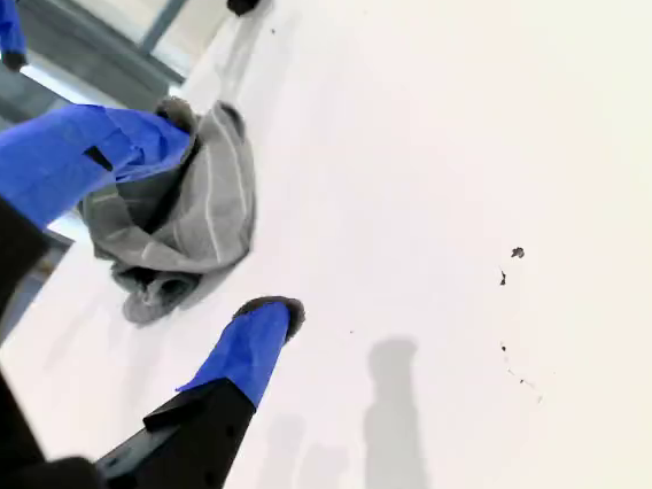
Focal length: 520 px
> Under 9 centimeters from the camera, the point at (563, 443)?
No.
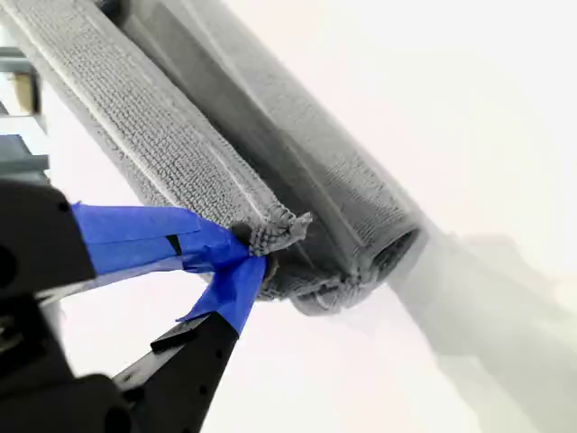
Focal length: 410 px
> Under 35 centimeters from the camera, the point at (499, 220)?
Yes.
